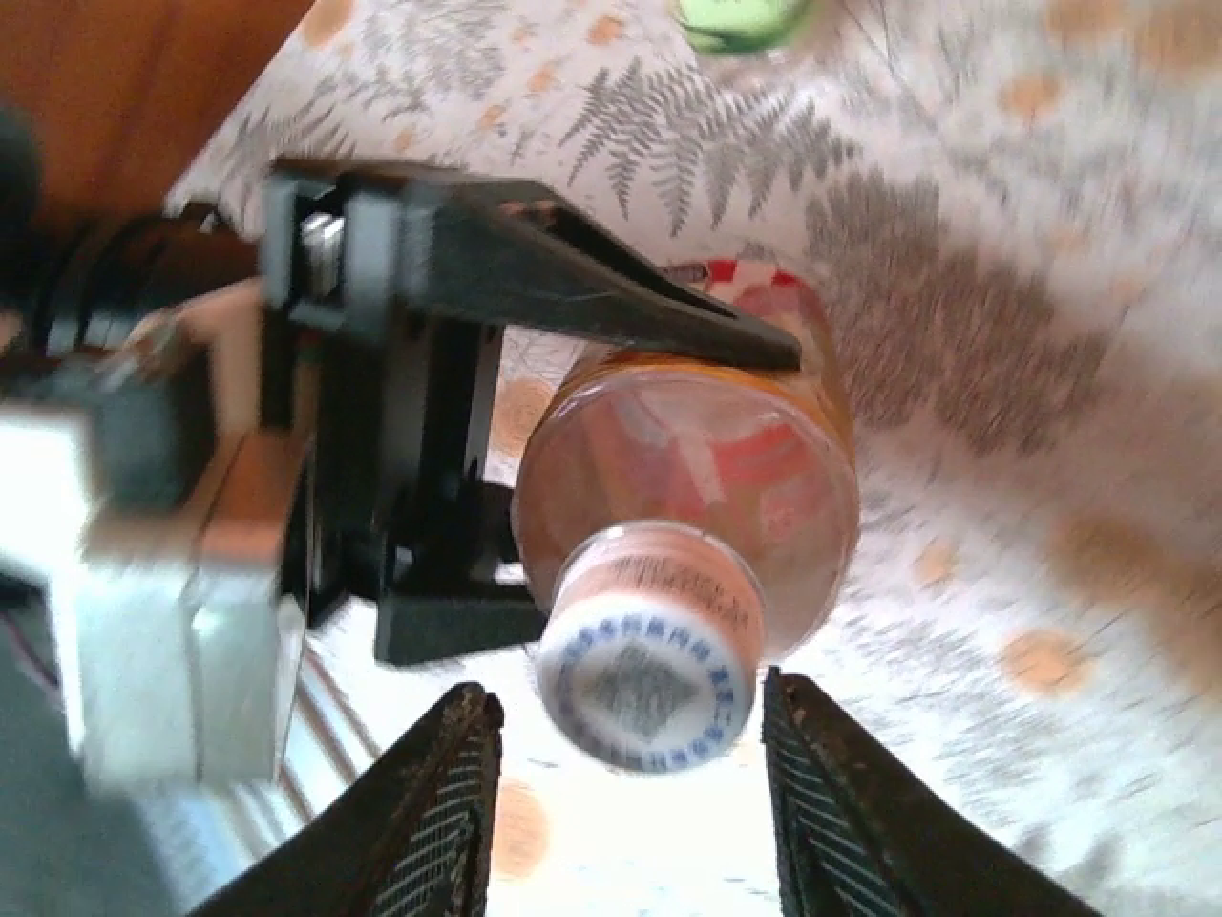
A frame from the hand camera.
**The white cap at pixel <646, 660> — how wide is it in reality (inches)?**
About 1.1 inches.

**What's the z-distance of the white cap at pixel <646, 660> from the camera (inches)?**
Roughly 3.7 inches from the viewpoint.

